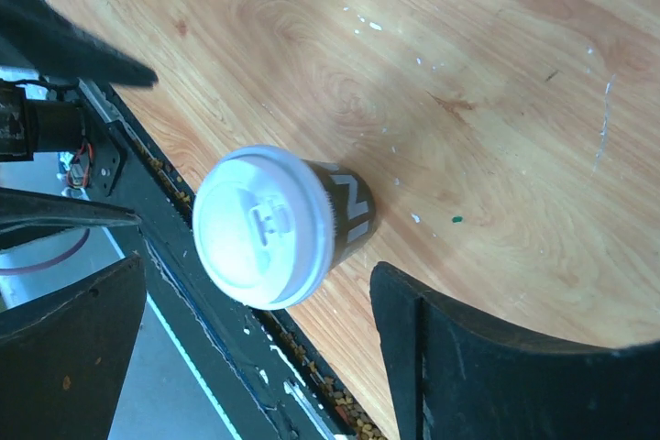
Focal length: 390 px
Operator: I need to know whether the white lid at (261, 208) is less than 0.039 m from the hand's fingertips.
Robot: No
